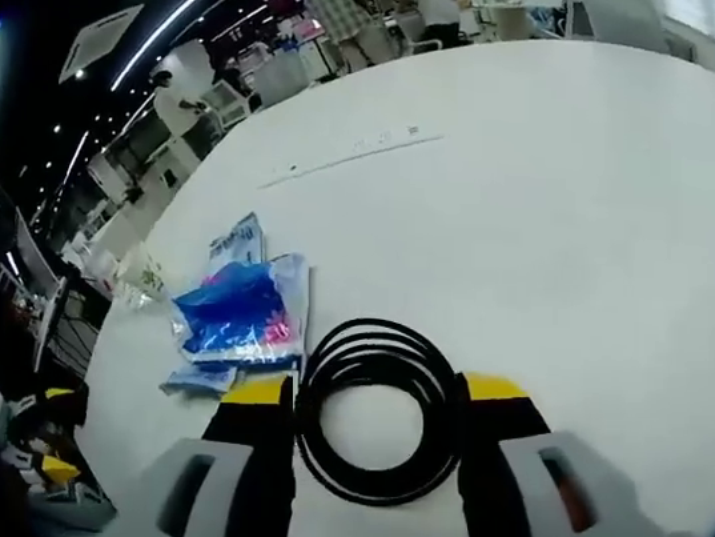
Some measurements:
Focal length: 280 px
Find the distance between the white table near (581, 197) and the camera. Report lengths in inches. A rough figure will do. Roughly 7 in
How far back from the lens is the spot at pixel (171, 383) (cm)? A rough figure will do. Roughly 22 cm
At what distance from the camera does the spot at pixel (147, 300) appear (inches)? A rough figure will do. Roughly 15 in
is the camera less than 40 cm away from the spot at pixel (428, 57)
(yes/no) No
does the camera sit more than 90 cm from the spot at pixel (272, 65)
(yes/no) Yes
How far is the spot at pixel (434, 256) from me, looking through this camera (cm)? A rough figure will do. Roughly 22 cm
